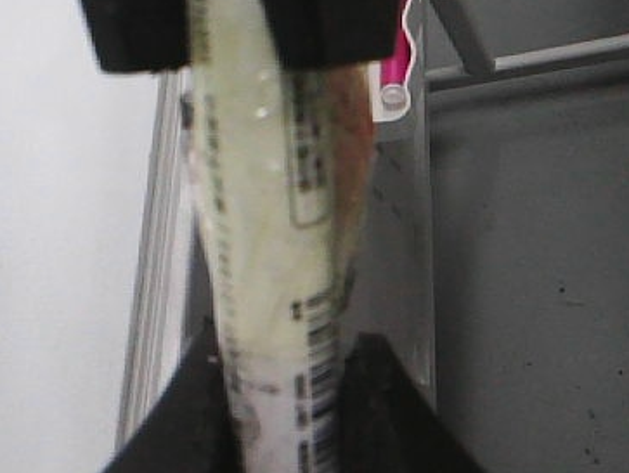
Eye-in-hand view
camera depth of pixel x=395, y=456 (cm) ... 9
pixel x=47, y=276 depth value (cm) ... 27
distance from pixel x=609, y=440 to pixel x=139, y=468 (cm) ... 103
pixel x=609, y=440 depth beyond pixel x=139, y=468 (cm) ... 94
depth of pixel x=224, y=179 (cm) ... 8
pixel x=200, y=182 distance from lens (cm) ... 9
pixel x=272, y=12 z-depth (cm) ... 7
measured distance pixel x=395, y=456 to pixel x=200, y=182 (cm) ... 3
